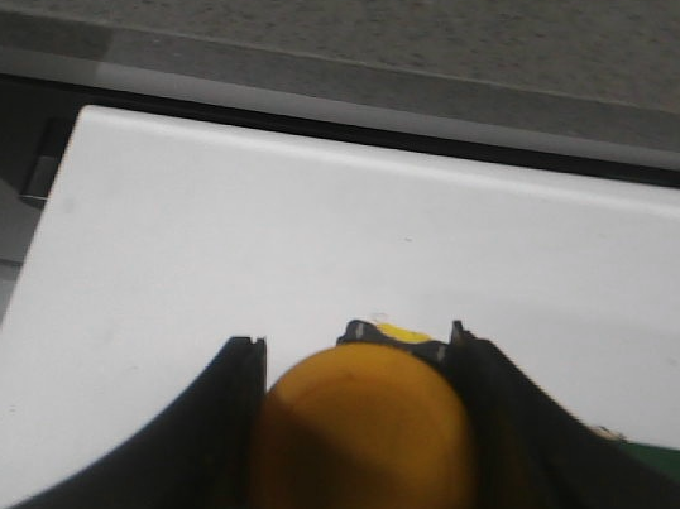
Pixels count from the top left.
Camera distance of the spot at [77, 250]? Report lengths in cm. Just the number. 40.6
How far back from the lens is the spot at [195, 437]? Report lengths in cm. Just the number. 7.8
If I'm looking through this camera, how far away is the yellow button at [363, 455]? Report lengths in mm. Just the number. 103
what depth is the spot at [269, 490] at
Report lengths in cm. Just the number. 9.9
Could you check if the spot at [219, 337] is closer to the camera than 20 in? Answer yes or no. yes
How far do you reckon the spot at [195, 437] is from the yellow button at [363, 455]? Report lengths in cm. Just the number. 3.4
